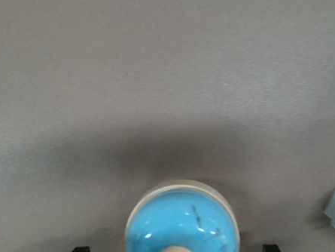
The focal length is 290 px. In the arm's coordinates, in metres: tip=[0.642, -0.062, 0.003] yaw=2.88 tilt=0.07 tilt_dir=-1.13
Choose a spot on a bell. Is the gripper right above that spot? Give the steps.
Bell: at (183, 242)
Spot straight below the gripper: (176, 250)
Gap right in the image ≈ 0.007 m
Gap up in the image ≈ 0.017 m
Image right, in the arm's axes = (cos(yaw), sin(yaw)) = (cos(2.88), sin(2.88)) = (-0.966, 0.259)
Image up, in the arm's axes = (-sin(yaw), cos(yaw)) = (-0.259, -0.966)
Move = gap right × image right + gap up × image up = 0.007 × (-0.966, 0.259) + 0.017 × (-0.259, -0.966) = (-0.011, -0.015) m
New position = tip + move = (0.642, -0.062) + (-0.011, -0.015) = (0.631, -0.077) m
Length of the move = √((-0.011)² + (-0.015)²) = 0.019 m
Lined up (within 0.02 m)? 0.019 < 0.02, so yes
